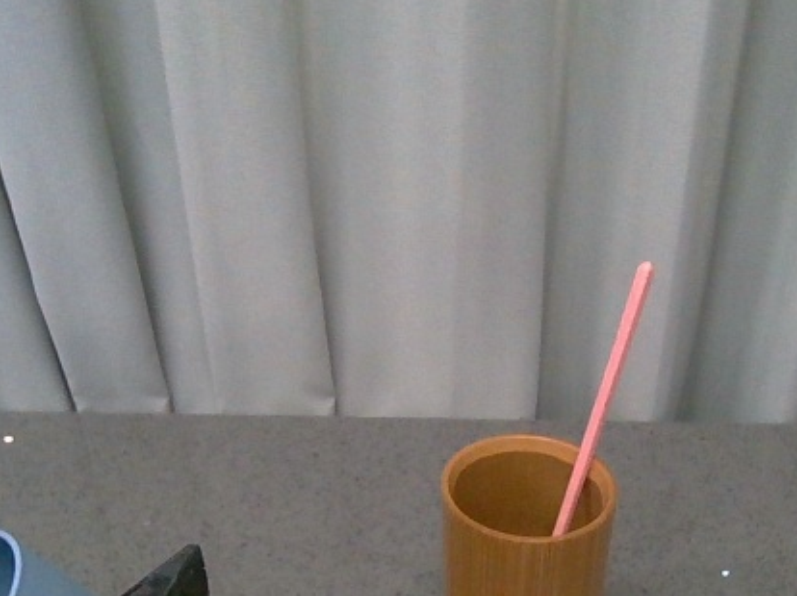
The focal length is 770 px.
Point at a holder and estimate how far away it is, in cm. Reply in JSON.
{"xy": [528, 589], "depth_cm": 34.5}
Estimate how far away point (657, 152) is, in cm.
54.5
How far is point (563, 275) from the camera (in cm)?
62.5
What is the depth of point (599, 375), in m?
0.657
